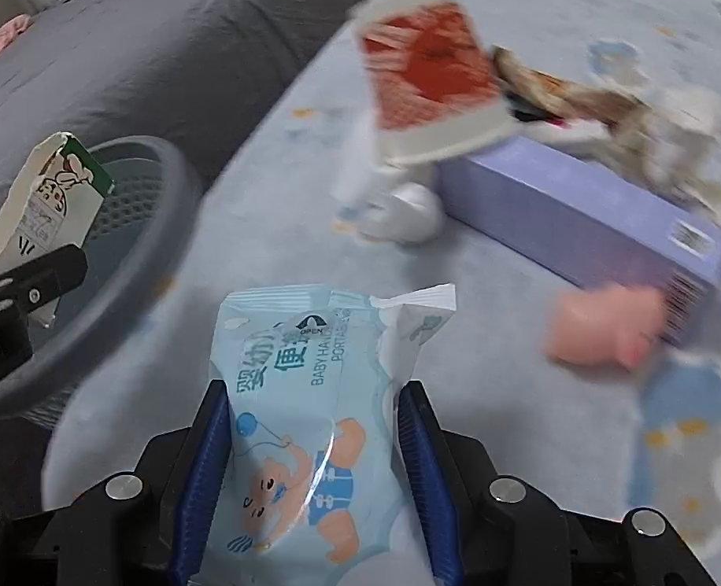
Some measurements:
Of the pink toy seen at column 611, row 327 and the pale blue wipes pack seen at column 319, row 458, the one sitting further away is the pink toy.
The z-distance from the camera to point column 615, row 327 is 0.16 meters.
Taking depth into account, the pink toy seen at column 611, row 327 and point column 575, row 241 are 0.05 meters apart.
